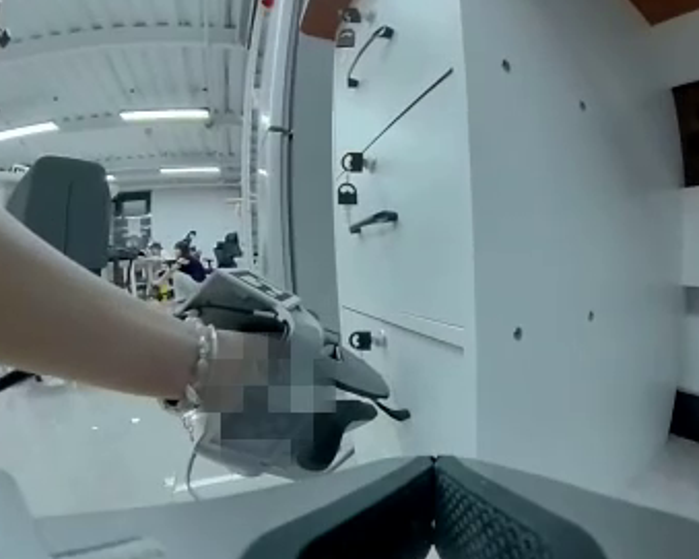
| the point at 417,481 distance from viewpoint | 3.3 inches. |
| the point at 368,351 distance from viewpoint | 14.0 inches. |
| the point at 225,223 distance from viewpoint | 215.2 inches. |
